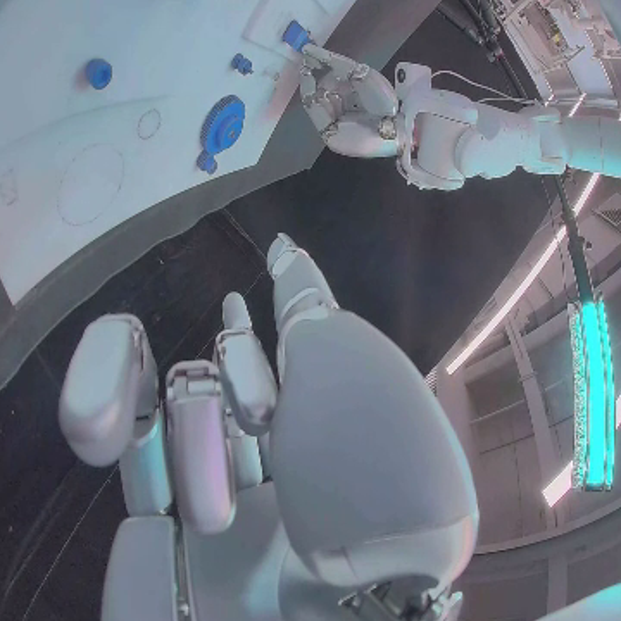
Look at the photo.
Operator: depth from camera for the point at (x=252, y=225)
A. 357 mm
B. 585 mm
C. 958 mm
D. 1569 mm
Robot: C. 958 mm
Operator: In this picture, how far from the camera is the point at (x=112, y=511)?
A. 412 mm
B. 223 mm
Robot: A. 412 mm
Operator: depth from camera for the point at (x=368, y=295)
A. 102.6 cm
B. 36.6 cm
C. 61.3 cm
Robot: A. 102.6 cm
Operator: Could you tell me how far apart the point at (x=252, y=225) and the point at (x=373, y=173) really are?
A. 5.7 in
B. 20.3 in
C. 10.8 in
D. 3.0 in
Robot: B. 20.3 in
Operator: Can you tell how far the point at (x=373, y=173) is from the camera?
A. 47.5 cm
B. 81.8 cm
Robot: B. 81.8 cm
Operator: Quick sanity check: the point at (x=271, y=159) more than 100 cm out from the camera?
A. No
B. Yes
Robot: A. No
